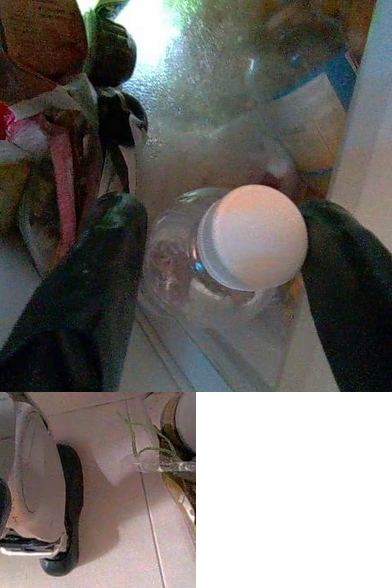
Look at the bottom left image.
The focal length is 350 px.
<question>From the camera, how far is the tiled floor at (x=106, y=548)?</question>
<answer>About 57.4 cm</answer>
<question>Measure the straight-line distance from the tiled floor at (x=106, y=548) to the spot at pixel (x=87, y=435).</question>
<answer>About 18.6 cm</answer>
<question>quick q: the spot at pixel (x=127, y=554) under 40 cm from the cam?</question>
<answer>No</answer>
